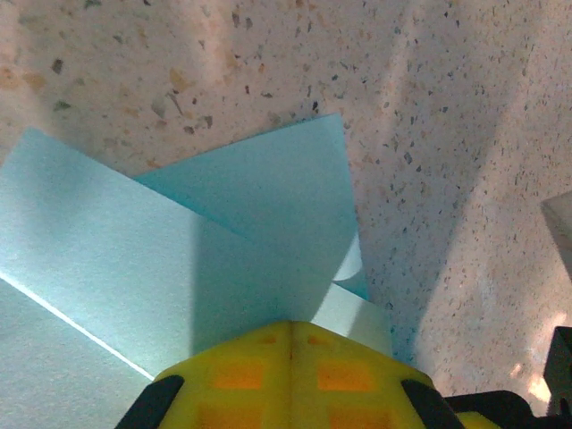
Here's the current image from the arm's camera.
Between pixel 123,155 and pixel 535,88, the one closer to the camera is pixel 123,155.
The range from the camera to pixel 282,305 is 8.7 cm.
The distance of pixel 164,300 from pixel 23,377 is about 2.5 cm.
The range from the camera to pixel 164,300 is 7.0 cm.
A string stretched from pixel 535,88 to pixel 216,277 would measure 19.4 cm.
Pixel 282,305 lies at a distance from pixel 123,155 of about 5.0 cm.
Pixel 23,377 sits 5.8 cm from the camera.
